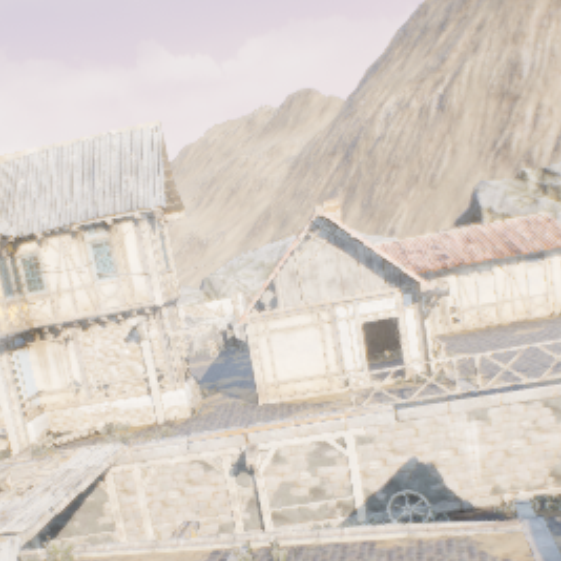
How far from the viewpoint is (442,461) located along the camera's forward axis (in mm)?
19087

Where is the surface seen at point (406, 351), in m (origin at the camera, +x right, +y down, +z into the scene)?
(4.08, 2.50, 22.53)

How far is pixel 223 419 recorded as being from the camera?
70.4ft

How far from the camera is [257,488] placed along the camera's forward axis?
61.8 feet

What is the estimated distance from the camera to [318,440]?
18958 mm

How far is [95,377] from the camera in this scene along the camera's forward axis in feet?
74.9

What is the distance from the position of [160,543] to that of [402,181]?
2623 inches

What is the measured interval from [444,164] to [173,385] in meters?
54.8

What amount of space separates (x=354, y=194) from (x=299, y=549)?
239 feet

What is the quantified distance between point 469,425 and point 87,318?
12594 millimetres

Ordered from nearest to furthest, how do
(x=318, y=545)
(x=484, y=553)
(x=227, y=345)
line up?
(x=484, y=553)
(x=318, y=545)
(x=227, y=345)

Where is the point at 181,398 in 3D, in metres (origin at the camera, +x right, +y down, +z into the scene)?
(-3.44, 4.13, 22.60)

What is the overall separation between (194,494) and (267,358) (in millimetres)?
5487

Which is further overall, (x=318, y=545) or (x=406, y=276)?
(x=406, y=276)

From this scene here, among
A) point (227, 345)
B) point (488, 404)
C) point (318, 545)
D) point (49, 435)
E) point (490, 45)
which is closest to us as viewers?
point (318, 545)

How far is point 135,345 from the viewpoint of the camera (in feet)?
74.8

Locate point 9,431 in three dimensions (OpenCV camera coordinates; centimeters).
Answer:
(-866, 484, 2026)

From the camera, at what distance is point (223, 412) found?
22426mm

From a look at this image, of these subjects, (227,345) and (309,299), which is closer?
(309,299)

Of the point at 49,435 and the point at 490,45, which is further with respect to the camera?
the point at 490,45

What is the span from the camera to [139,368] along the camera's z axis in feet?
74.8

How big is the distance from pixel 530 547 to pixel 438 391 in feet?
35.5

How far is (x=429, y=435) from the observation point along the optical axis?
19.1 m
